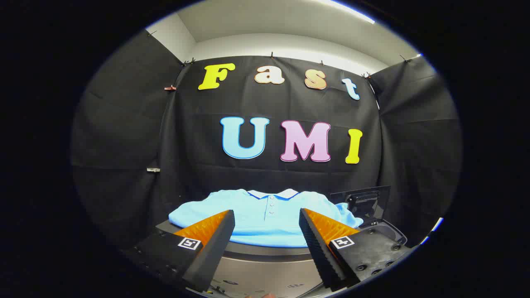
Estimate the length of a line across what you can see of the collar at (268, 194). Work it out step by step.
Real span ≈ 13.5 cm
Opposite edges: (252, 195), (298, 193)
Span in the image = √((298 - 252)² + (195 - 193)²) = 46 px
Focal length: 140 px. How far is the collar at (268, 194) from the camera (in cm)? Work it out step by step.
Distance = focal length × real span / span in the image = 140 × 13.5 / 46 = 41.1 cm
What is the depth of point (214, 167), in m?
0.852
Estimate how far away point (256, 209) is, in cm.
29.9
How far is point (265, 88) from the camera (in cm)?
88.7
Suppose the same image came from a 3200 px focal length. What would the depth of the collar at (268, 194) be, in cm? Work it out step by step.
Distance = focal length × real span / span in the image = 3200 × 13.5 / 46 = 939.1 cm
